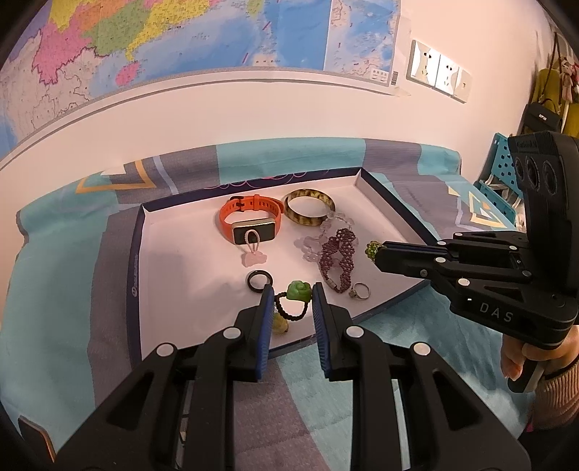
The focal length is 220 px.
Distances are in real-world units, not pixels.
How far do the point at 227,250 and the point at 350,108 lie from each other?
300 mm

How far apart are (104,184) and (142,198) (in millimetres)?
68

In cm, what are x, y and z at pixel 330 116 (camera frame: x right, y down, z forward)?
(6.3, -19.2, 32.3)

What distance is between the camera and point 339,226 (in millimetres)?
235

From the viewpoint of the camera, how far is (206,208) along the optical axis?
0.802ft

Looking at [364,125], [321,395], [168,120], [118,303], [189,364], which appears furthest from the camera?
[364,125]

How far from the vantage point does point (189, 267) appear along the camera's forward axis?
7.53 inches

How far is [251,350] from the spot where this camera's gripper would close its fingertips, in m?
0.060

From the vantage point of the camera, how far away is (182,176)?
28.5cm

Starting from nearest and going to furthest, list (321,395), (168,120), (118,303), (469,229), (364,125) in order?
(321,395) < (118,303) < (168,120) < (469,229) < (364,125)

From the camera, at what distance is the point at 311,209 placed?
0.882ft

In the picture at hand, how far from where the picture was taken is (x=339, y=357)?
6.9cm

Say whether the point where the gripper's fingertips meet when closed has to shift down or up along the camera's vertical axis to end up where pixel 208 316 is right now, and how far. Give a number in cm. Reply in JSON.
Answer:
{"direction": "down", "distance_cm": 3.2}

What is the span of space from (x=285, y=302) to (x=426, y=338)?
0.136 m

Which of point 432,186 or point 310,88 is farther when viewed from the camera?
point 432,186

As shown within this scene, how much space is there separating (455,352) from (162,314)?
0.880 ft

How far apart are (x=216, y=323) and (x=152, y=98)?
0.931ft

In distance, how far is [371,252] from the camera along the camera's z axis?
0.157 m

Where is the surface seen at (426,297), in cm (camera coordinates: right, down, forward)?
(13.9, 6.5, 19.1)

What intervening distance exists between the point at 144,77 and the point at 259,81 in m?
0.160

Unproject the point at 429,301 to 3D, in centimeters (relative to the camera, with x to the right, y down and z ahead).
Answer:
(14.0, 6.9, 18.8)

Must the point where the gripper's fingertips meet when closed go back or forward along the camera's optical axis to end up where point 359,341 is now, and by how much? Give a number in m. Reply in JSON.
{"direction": "back", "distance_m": 0.059}

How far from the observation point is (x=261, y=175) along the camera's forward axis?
32.9cm

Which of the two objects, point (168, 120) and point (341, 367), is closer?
point (341, 367)

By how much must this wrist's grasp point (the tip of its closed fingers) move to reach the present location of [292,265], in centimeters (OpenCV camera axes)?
(0.1, -0.5, 7.7)

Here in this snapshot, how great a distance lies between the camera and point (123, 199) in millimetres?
265

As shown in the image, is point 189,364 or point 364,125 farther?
point 364,125
